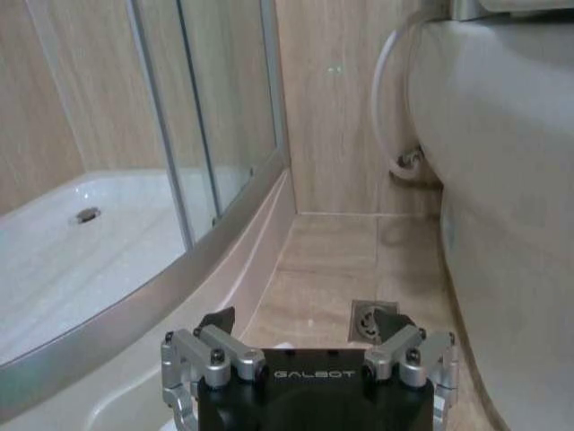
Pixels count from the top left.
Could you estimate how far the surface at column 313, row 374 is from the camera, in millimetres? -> 127 millimetres
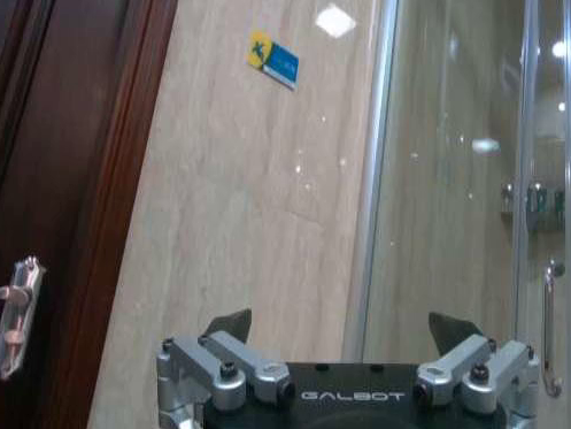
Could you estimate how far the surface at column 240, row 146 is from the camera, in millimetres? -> 766 millimetres
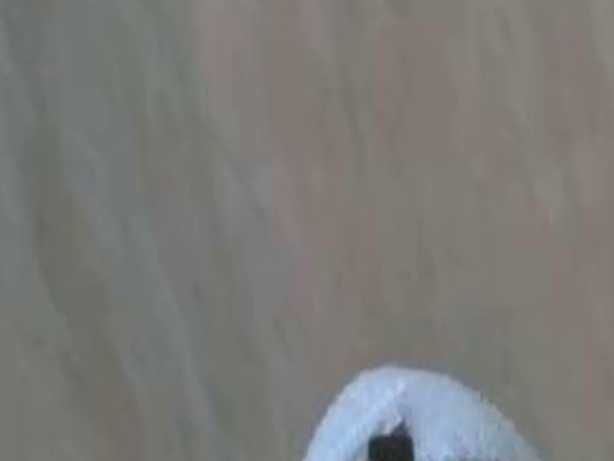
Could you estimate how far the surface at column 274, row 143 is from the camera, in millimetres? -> 317 millimetres
